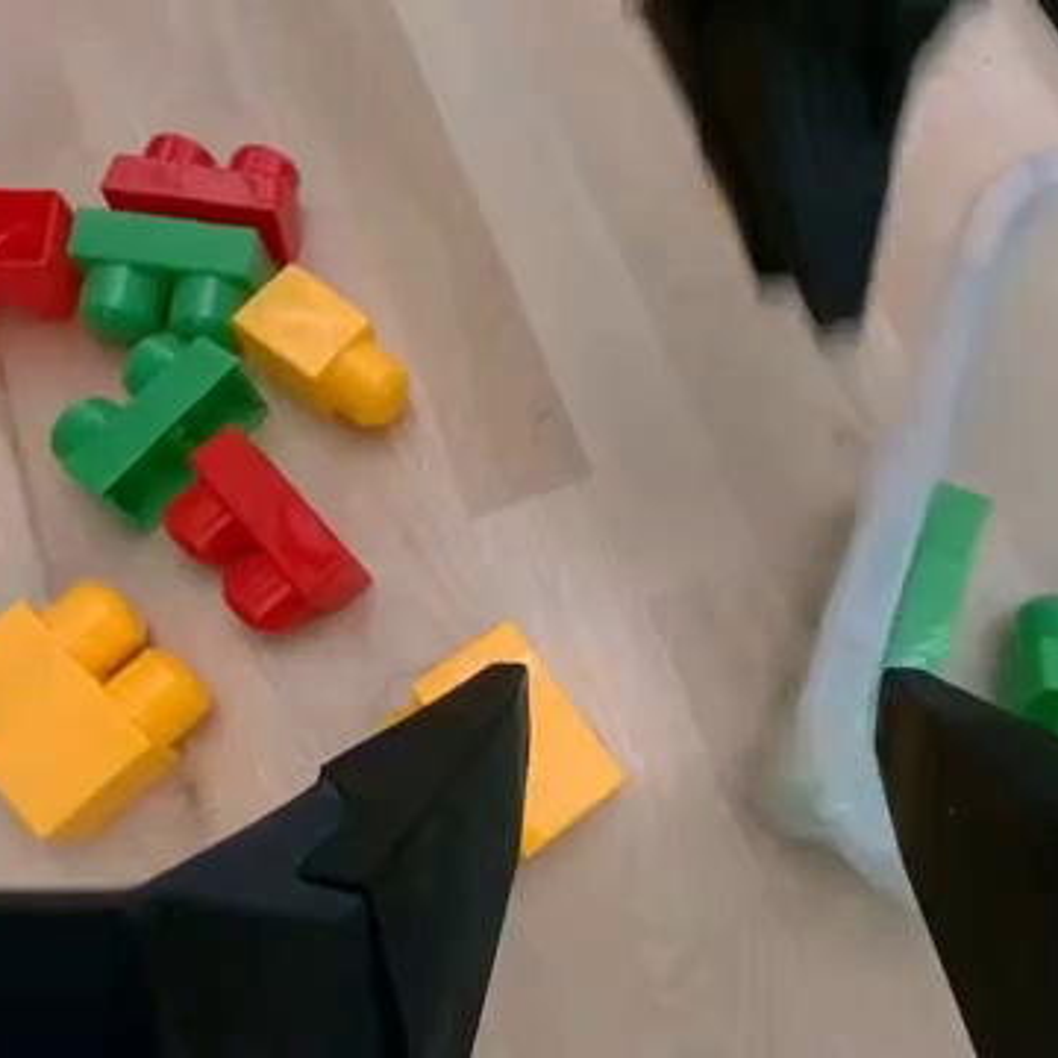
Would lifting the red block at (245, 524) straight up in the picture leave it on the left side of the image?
yes
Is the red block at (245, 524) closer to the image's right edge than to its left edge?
no
